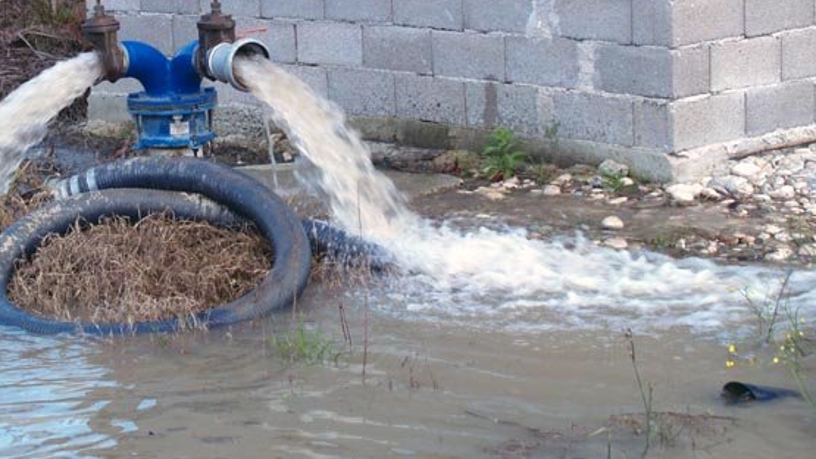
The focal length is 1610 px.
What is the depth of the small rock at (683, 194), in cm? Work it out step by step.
Edge pixels: (665, 191), (700, 193)
True size: about 15.6 cm
Size in the image = sqrt((700 - 665)^2 + (193 - 191)^2) = 35 px
Depth = focal length * true size / size in the image = 1610 * 15.6 / 35 = 717.6 cm
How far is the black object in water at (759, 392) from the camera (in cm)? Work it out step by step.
Edge pixels: (720, 394), (799, 394)
True size: about 23.2 cm
Size in the image = 799 - 720 = 79 px
Depth = focal length * true size / size in the image = 1610 * 23.2 / 79 = 472.8 cm
